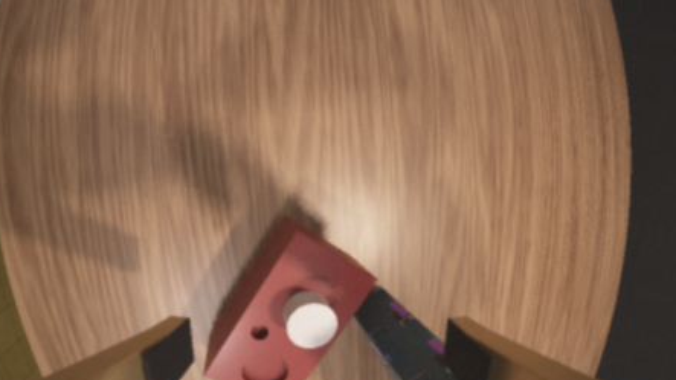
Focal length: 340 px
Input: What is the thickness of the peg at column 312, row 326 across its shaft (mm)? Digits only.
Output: 25
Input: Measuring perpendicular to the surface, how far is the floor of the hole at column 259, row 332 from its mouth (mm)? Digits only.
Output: 7
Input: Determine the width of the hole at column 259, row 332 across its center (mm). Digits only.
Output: 10
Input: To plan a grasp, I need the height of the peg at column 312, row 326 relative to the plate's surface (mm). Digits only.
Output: 17
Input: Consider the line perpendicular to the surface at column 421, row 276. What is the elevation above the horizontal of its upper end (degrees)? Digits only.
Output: 90
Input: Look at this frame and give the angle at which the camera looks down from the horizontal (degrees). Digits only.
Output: 74
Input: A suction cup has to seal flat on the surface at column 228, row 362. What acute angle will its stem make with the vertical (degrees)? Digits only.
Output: 0
